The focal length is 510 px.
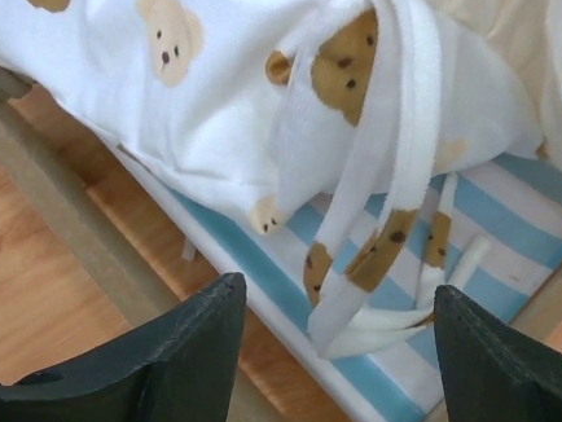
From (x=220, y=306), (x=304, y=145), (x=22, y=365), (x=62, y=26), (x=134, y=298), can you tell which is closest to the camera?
(x=220, y=306)

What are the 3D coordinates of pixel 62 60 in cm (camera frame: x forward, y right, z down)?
(24.7, -10.0, -6.9)

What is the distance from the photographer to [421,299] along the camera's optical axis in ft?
0.84

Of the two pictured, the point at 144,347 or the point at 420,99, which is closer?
the point at 144,347

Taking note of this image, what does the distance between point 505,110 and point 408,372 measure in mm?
131

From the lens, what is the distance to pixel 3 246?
408 mm

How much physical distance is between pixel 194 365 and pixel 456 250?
0.21 meters

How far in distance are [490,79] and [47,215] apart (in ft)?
0.65

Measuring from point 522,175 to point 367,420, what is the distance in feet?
0.54

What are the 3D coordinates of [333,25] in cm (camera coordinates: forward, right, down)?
(14.8, 1.6, -5.4)

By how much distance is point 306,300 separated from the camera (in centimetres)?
25.7

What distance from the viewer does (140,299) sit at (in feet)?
0.71

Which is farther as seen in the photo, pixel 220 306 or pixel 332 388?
pixel 332 388

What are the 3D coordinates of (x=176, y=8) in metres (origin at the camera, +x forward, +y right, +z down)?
(0.195, -0.038, -0.075)

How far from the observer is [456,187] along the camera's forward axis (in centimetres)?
28.4

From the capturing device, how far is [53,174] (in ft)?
0.86

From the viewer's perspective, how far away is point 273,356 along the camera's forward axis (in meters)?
0.34

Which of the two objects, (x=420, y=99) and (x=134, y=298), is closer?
(x=420, y=99)

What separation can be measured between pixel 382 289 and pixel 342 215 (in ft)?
0.34

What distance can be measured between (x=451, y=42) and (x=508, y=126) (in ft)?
0.18

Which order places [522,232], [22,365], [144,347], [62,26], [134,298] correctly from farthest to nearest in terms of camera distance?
[22,365] → [522,232] → [62,26] → [134,298] → [144,347]

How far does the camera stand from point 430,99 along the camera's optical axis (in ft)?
0.43

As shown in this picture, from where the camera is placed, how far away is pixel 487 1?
17.6 cm
